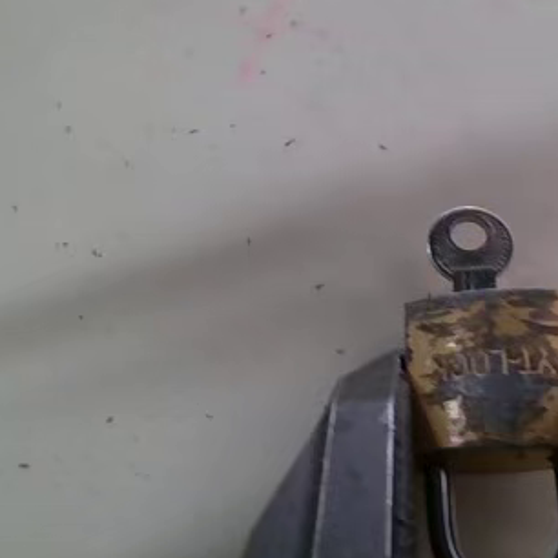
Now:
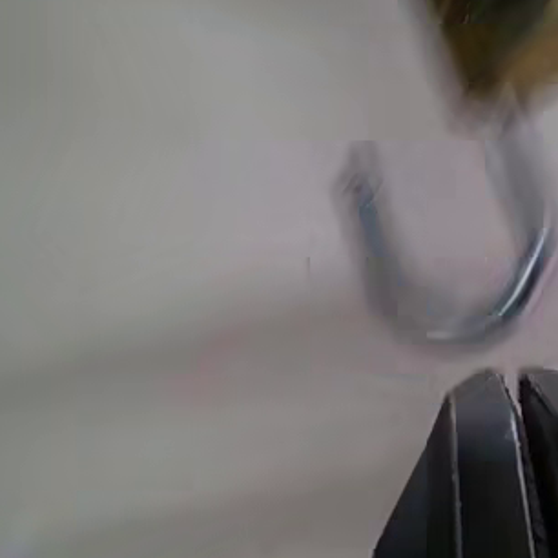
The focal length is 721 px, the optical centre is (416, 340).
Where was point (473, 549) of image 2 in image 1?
on the gripper
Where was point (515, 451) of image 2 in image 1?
on the gripper
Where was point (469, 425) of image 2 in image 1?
on the gripper
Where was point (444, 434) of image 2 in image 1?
on the gripper
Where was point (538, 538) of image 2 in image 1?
on the gripper
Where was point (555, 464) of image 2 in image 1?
on the gripper
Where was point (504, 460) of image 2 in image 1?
on the gripper
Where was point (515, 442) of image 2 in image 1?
on the gripper
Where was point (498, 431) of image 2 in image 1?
on the gripper
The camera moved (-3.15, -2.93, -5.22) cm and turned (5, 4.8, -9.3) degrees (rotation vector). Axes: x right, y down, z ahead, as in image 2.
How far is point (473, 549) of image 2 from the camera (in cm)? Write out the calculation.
Same point in image 1: it moves with the camera, so can't triangulate
Depth ≈ 6.4 cm
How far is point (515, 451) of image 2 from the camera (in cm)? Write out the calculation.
Same point in image 1: it moves with the camera, so can't triangulate
Depth ≈ 7.5 cm
